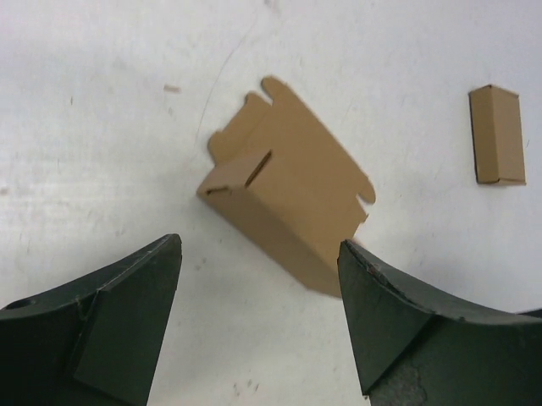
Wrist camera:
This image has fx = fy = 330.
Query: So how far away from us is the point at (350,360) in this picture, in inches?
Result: 12.3 in
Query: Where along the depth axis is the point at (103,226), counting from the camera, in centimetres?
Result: 21.2 cm
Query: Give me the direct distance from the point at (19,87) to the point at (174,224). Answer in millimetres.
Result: 123 mm
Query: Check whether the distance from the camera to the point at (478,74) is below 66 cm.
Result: yep
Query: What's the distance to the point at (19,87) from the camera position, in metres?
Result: 0.194 m
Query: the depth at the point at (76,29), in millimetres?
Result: 211 mm
